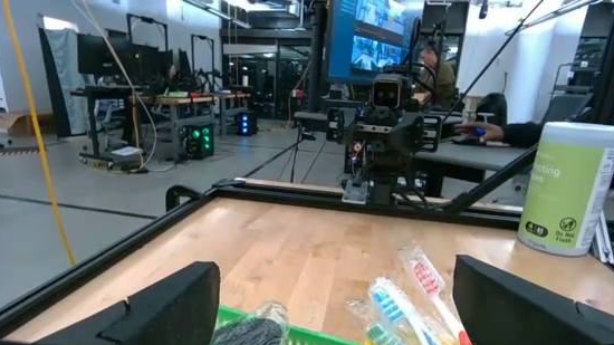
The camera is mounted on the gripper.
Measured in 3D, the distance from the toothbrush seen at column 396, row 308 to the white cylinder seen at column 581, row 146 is 46.9 cm.
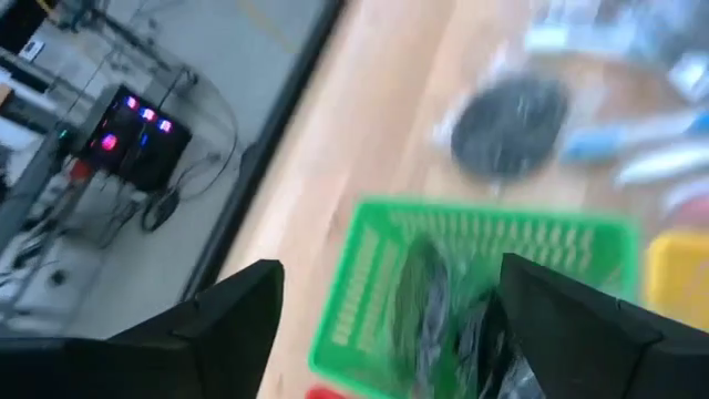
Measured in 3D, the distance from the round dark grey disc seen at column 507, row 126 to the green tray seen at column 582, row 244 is 11.0 cm.
